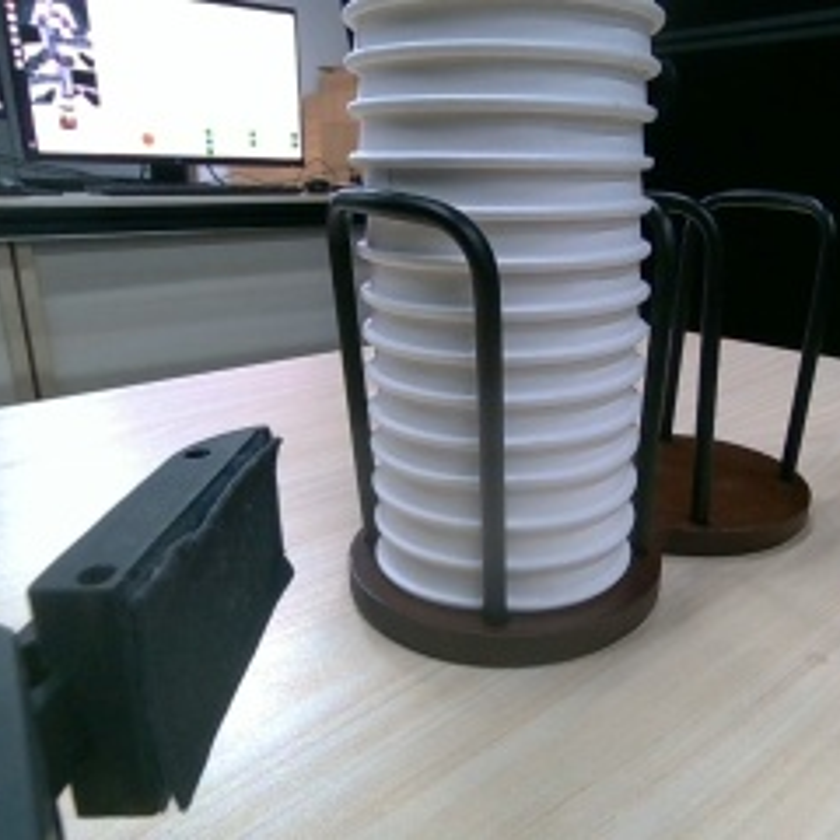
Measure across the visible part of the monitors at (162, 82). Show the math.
True size ≈ 57.4 cm
Edge pixels: (26, 82), (295, 82)
Size in the image = 295 - 26 = 269 px
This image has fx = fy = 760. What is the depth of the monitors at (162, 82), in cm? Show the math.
Distance from the camera = focal length × true size / size in the image = 760 × 57.4 / 269 = 162.2 cm
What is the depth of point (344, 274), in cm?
22.6
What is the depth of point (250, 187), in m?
1.607
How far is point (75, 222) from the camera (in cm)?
127.4
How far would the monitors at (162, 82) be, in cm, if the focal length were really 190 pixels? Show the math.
Distance from the camera = focal length × true size / size in the image = 190 × 57.4 / 269 = 40.5 cm
